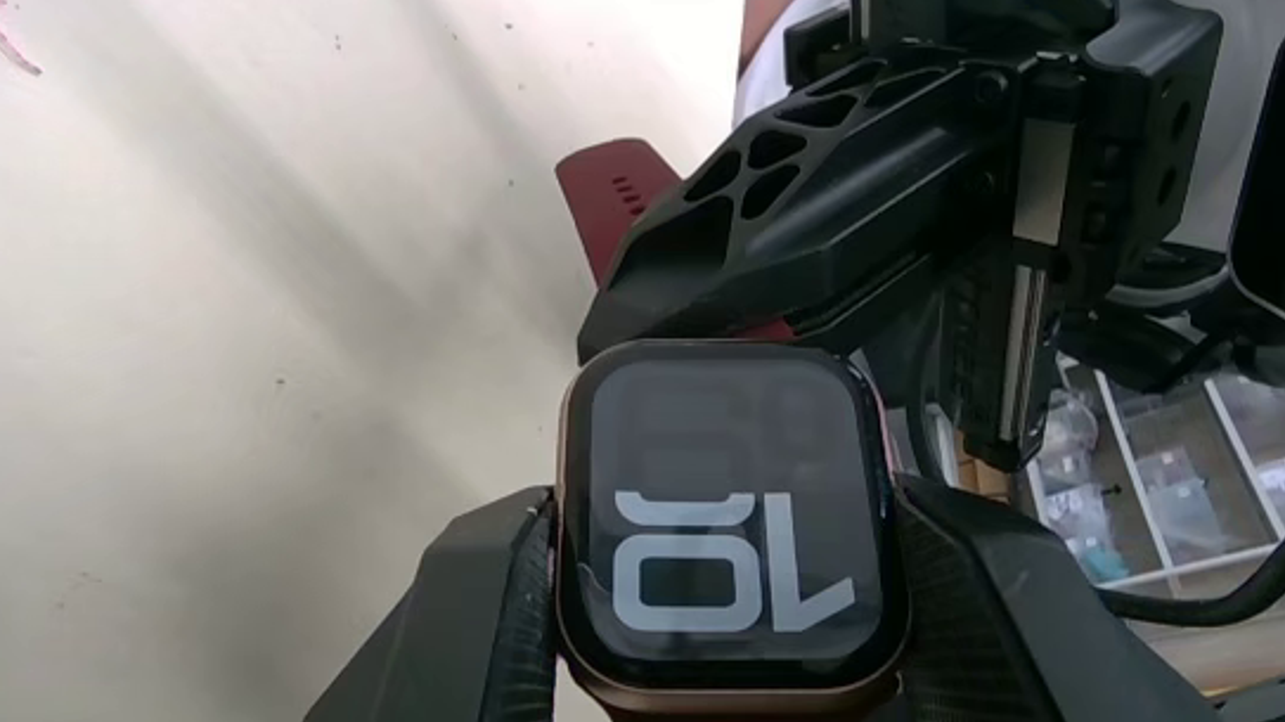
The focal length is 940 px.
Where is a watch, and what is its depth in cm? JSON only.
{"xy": [732, 600], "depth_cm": 8.6}
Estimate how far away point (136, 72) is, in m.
0.16
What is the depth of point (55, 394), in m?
0.13
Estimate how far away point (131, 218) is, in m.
0.15
